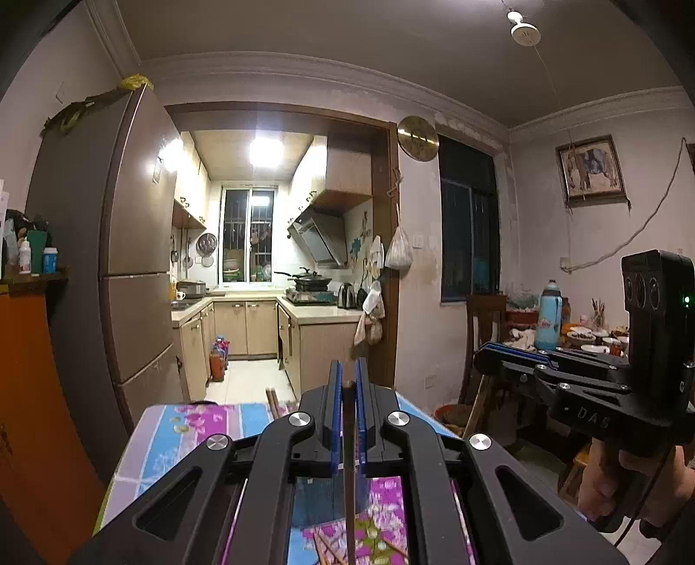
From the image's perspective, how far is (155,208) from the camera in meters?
0.86

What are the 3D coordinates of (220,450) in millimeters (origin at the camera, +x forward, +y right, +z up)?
(62, -37, -45)

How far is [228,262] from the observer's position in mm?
3379

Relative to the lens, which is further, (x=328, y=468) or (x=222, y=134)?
(x=222, y=134)

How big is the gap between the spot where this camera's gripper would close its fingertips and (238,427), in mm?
587

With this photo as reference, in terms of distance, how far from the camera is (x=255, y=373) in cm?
268.7

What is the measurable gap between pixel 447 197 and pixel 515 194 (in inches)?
35.18

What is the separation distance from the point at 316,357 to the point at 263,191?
2672 millimetres

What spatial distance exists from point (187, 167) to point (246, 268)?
70.38 inches

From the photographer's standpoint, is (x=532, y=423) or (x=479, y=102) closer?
(x=532, y=423)

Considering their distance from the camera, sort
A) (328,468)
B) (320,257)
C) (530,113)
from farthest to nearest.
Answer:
(320,257) > (530,113) > (328,468)

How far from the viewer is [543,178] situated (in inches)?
67.33

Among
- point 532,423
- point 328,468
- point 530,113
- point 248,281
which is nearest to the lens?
point 328,468

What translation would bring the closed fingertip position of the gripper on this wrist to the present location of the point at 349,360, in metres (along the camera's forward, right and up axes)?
(1.772, 0.026, -0.435)

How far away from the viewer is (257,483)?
52 mm

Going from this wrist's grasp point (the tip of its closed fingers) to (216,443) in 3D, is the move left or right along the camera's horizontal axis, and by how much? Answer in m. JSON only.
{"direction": "left", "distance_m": 0.039}

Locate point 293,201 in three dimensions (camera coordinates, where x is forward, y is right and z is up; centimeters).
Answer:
(290.8, -60.3, 108.4)

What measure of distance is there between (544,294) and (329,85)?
5.940 feet

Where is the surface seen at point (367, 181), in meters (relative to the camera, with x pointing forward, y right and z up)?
(1.821, 0.152, 0.834)

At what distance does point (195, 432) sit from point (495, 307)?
6.892 feet

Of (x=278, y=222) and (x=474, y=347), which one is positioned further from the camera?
(x=278, y=222)

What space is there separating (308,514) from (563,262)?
2357 mm

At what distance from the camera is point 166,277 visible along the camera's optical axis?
1.05 metres

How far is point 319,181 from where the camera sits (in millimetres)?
1837

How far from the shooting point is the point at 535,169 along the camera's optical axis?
1769 millimetres

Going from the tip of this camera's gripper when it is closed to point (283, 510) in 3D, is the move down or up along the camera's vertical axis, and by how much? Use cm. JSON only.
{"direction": "down", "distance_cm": 1.7}

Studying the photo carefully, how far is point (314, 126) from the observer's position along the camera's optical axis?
4.929 feet
